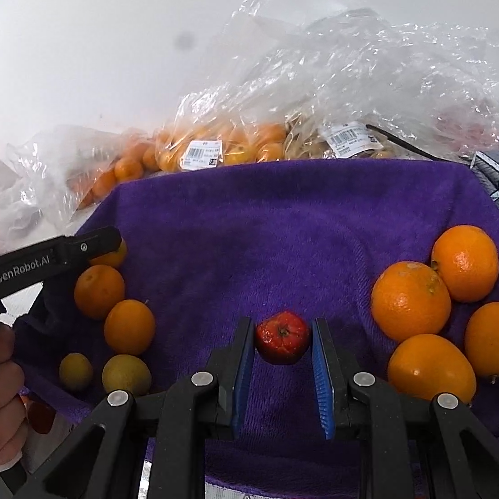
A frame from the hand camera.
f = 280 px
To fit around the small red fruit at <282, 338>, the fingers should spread 23 millimeters.
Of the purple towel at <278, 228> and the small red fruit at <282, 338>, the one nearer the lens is the small red fruit.
